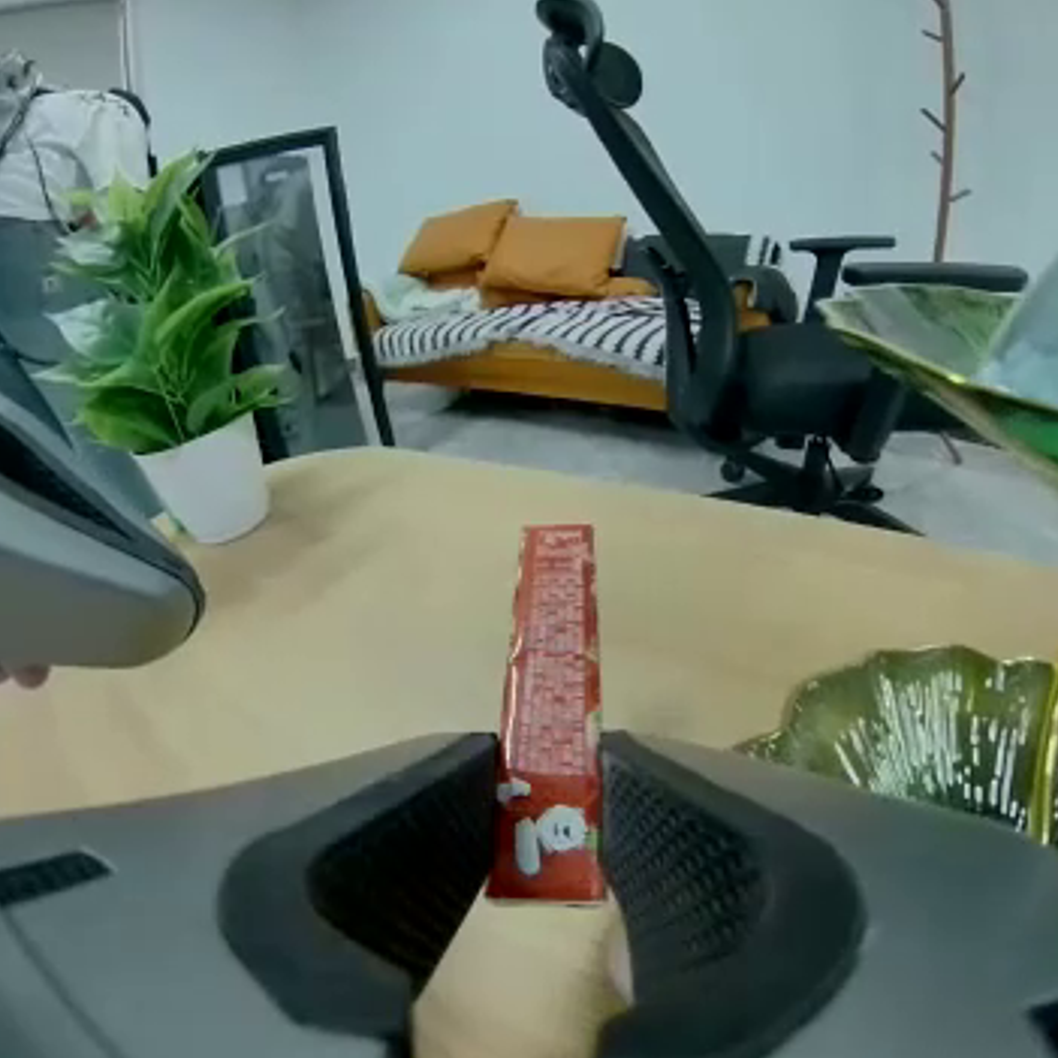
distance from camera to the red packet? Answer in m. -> 0.119 metres
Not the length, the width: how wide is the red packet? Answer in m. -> 0.026 metres
